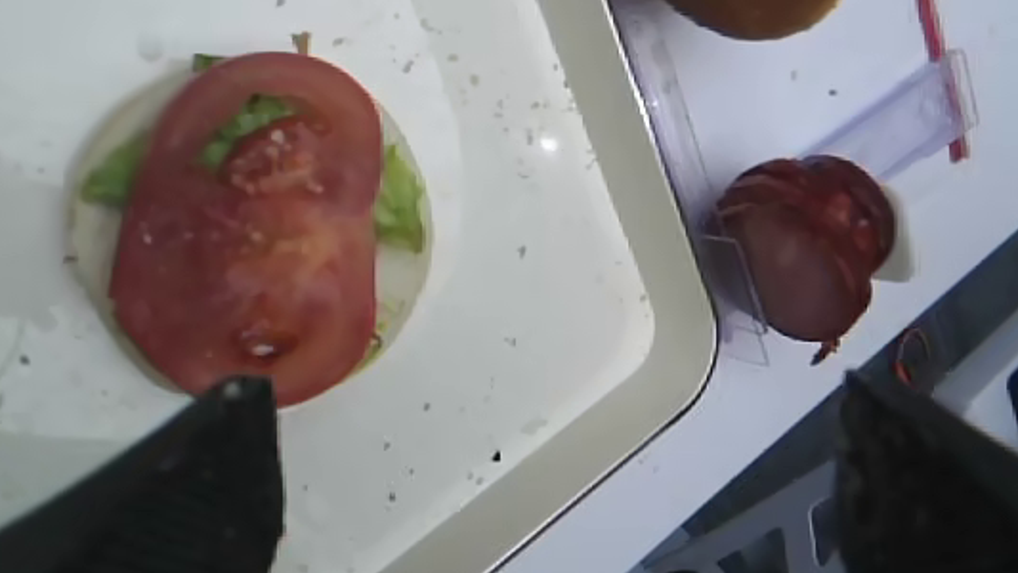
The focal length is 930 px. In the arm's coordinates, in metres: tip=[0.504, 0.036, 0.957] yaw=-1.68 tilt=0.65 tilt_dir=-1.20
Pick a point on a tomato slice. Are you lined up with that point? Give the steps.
Tomato slice: at (243, 258)
Where the gripper would land if it went straight down: (247, 295)
Offset right in the image ~ -0.001 m
Offset up in the image ~ 0.010 m
Image right, in the arm's axes = (cos(yaw), sin(yaw)) = (cos(-1.68), sin(-1.68)) = (-0.109, -0.994)
Image up, in the arm's axes = (-sin(yaw), cos(yaw)) = (0.994, -0.109)
Move = offset right * image right + offset up * image up = -0.001 * (-0.109, -0.994) + 0.010 * (0.994, -0.109) = (0.010, 0.000) m
Goal = tip + move = (0.504, 0.036) + (0.010, 0.000) = (0.514, 0.036) m
Distance to move = sqrt(0.010**2 + 0.000**2) = 0.010 m
Lined up (within 0.02 m)? 0.010 < 0.02, so yes
